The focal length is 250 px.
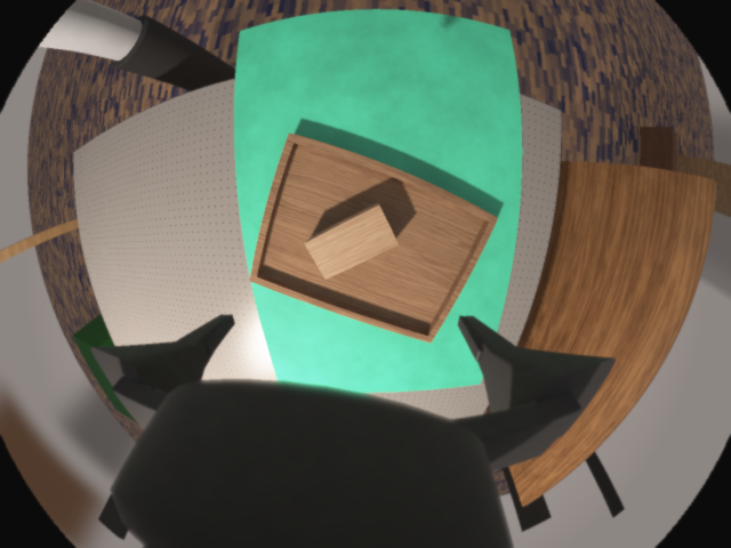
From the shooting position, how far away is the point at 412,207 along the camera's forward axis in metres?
0.23

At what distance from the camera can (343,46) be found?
16.7 centimetres

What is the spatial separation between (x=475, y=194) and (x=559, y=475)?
709mm

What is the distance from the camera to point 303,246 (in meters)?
0.24

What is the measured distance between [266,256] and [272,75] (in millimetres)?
190

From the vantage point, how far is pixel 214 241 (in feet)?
0.80

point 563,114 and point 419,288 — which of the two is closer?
point 419,288

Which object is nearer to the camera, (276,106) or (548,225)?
(276,106)

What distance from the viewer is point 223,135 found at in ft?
0.66

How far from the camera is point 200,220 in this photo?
23.5cm

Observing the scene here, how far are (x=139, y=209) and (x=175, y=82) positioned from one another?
255 millimetres

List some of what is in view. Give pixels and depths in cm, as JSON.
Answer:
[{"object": "tray", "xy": [388, 280], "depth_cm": 25.3}, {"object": "block", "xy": [351, 241], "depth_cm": 21.4}]

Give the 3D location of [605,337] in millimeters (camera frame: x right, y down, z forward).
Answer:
(506, 133, 334)

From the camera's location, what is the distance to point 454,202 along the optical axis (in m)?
0.21

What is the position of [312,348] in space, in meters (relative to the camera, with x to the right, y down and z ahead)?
(-0.066, 0.093, 0.293)

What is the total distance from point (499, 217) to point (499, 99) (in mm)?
126

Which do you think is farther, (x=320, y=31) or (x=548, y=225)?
(x=548, y=225)

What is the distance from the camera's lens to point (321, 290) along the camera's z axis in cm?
25.9
